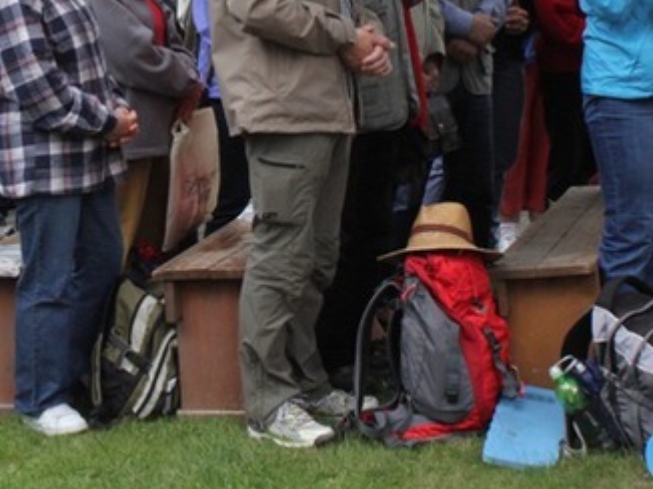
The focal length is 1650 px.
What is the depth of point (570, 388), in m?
5.445
